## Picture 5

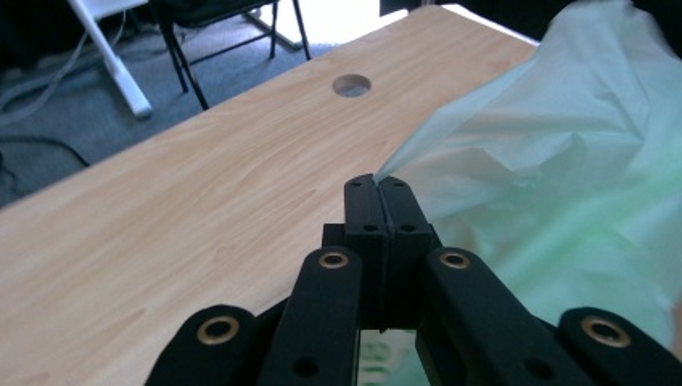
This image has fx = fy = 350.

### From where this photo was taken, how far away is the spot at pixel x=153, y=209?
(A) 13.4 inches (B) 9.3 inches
(A)

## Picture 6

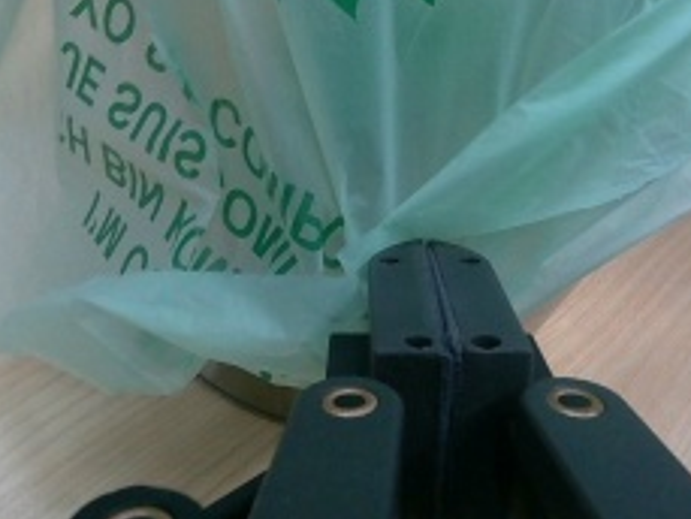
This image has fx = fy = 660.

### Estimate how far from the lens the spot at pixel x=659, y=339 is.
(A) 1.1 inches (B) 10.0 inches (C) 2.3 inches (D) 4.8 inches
(B)

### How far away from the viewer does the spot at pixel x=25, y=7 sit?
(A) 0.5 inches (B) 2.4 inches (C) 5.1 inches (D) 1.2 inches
(C)

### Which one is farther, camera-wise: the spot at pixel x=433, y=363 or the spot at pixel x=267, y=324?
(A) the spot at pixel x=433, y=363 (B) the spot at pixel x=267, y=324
(B)

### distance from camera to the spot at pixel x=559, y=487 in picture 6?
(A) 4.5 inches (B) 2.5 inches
(B)

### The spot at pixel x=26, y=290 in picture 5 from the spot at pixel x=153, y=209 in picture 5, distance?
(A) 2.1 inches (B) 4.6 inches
(B)

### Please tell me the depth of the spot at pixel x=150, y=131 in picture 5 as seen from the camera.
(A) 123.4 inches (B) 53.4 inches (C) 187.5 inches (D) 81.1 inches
(B)

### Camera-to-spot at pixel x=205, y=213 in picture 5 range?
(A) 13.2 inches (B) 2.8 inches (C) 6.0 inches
(A)

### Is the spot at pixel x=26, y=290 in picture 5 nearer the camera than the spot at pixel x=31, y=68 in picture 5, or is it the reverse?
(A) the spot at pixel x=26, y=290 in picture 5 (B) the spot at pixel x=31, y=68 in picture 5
(A)

